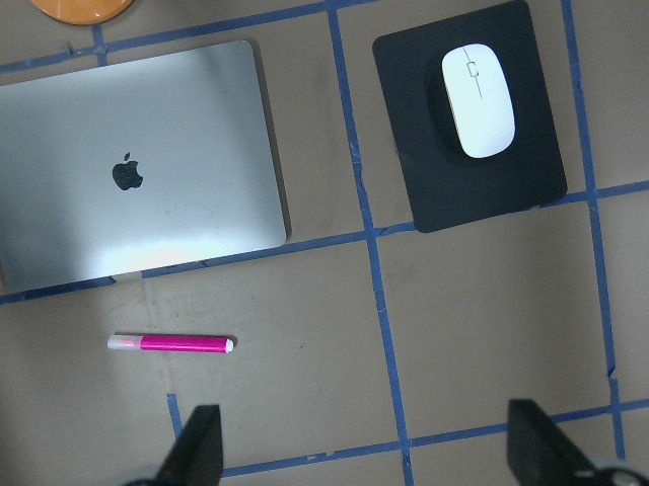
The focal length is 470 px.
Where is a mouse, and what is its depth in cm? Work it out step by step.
Pixel: (472, 70)
Opposite edges: (466, 46), (494, 154)
Apparent size = sqrt((494 - 466)^2 + (154 - 46)^2) = 112 px
Actual size ≈ 11.1 cm
Distance from the camera = focal length * actual size / apparent size = 470 * 11.1 / 112 = 46.6 cm
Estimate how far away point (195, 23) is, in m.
0.482
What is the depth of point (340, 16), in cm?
48.2
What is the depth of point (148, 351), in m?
0.516
